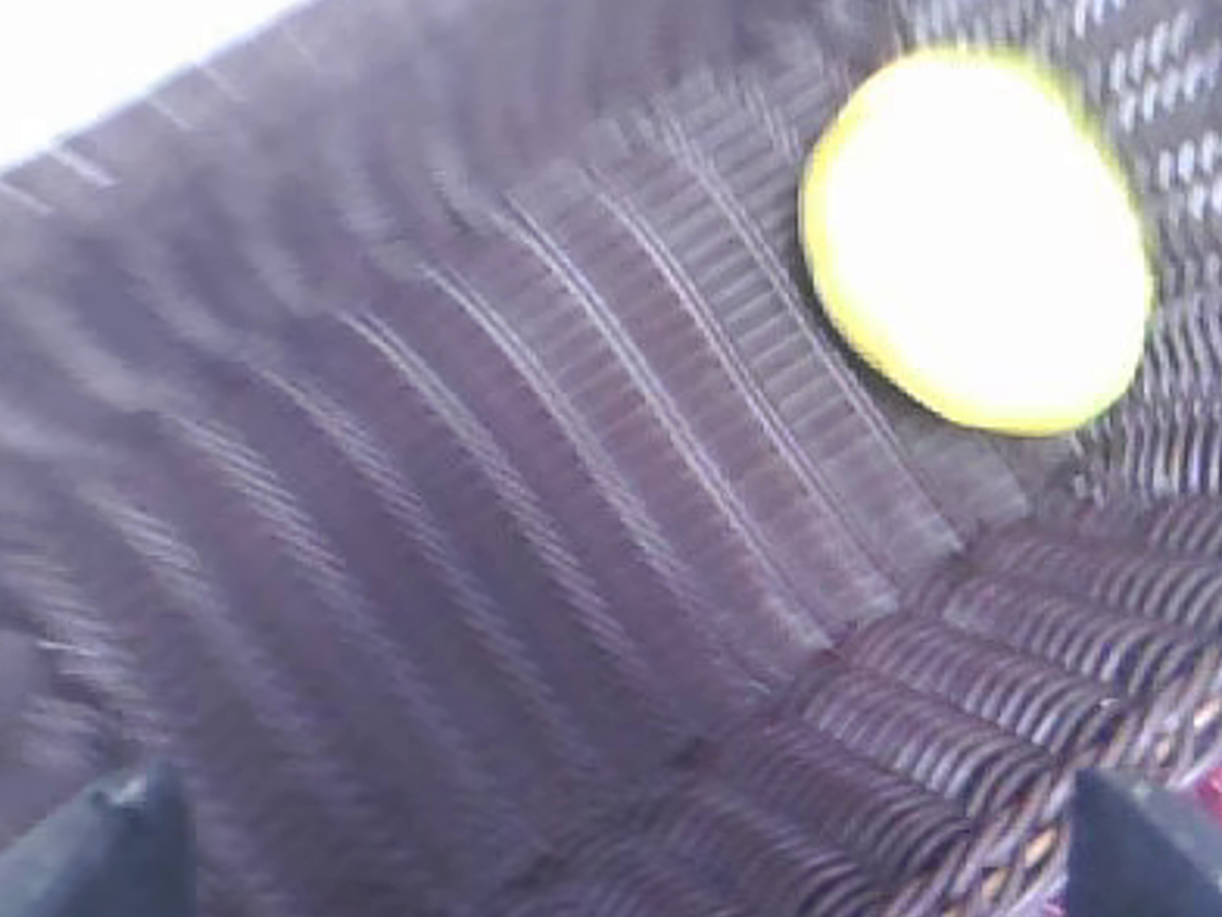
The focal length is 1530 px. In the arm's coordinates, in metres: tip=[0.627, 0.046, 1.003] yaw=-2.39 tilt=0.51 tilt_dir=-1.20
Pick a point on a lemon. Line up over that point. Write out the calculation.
Lemon: at (974, 223)
Spot straight below the gripper: (388, 705)
Gap right in the picture ≈ 0.141 m
Gap up in the picture ≈ 0.120 m
Picture right, in the arm's axes = (cos(yaw), sin(yaw)) = (cos(-2.39), sin(-2.39)) = (-0.731, -0.683)
Picture up, in the arm's axes = (-sin(yaw), cos(yaw)) = (0.683, -0.731)
Move = gap right * picture right + gap up * picture up = 0.141 * (-0.731, -0.683) + 0.120 * (0.683, -0.731) = (-0.021, -0.184) m
Goal = tip + move = (0.627, 0.046) + (-0.021, -0.184) = (0.606, -0.138) m
Length of the move = sqrt((-0.021)^2 + (-0.184)^2) = 0.185 m
Lined up already (within 0.02 m)? 0.185 >= 0.02, so no
